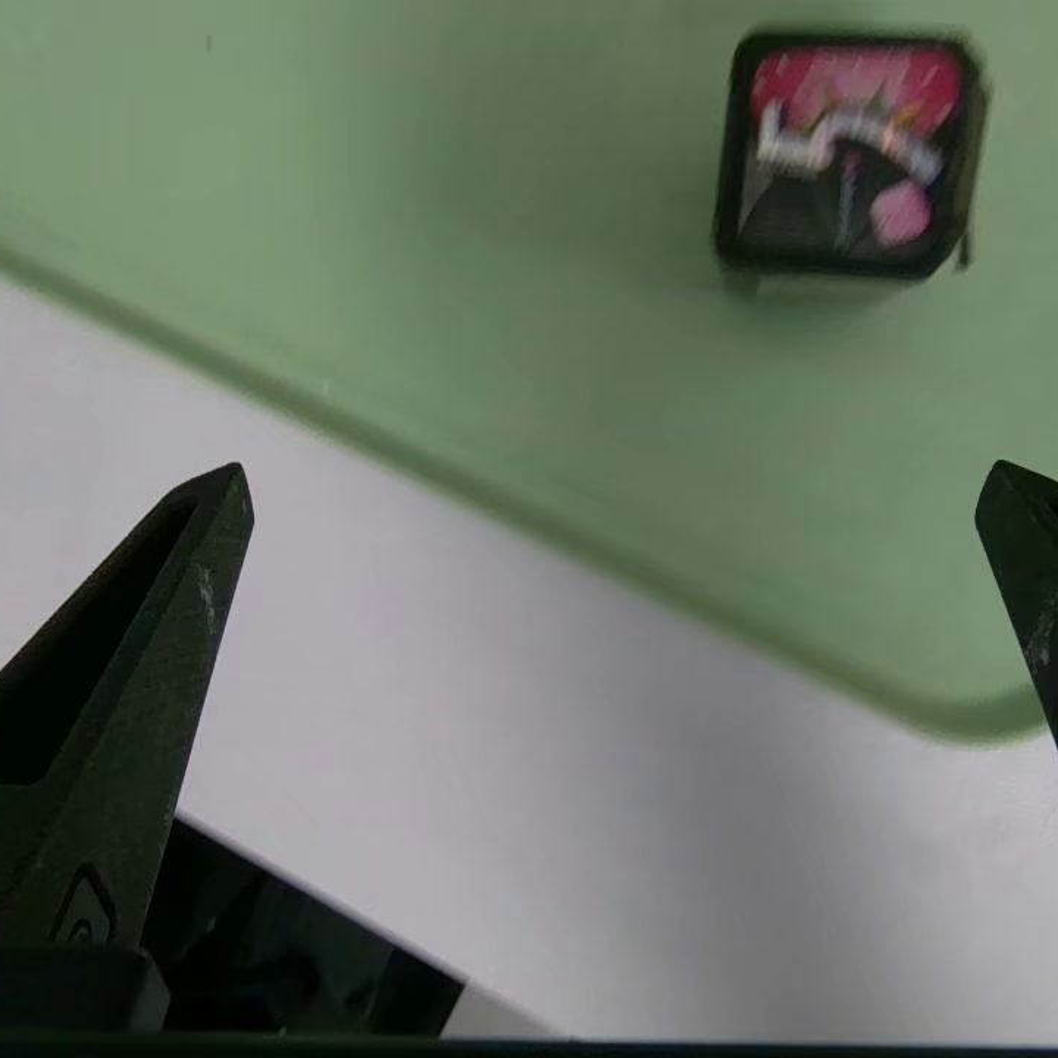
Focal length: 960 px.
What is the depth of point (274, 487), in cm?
28.8
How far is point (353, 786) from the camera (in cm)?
29.8
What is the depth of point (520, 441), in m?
0.27
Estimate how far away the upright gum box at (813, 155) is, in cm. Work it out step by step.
Real size: about 4.3 cm
Edge pixels: (721, 153), (978, 161)
Size in pixels = sqrt((978 - 721)^2 + (161 - 153)^2) = 257 px
Depth = focal length * real size / size in pixels = 960 * 4.3 / 257 = 16.1 cm
